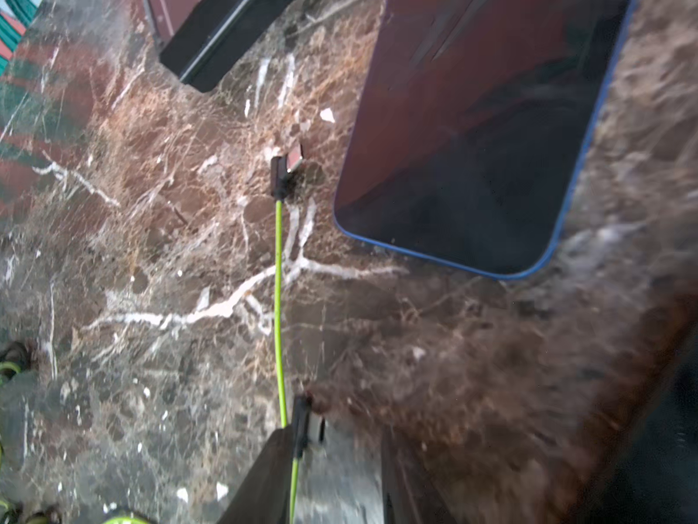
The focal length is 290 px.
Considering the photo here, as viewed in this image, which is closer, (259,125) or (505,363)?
(505,363)

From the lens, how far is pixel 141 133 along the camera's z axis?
7.41 inches

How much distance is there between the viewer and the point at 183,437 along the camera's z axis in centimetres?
14.4

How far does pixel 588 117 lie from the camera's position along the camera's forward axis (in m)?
0.082

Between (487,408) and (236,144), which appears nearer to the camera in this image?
(487,408)

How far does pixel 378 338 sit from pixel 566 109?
0.277 feet

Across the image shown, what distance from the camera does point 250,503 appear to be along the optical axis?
6.0cm

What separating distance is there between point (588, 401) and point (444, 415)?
38mm

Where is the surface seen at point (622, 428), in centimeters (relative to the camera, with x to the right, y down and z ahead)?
(7.0, 4.0, 7.7)

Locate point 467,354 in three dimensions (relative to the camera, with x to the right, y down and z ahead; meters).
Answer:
(0.037, 0.027, 0.094)

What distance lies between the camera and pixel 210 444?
0.446ft

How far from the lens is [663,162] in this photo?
0.080 m

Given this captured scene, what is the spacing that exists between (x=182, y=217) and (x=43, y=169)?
0.212 m

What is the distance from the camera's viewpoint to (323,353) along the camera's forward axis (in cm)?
11.5

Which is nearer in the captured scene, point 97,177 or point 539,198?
point 539,198

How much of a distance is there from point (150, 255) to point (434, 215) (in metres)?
0.166

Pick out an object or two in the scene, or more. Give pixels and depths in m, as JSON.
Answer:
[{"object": "earphone plug", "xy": [302, 419], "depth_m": 0.111}]

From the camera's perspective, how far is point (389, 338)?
10.5cm
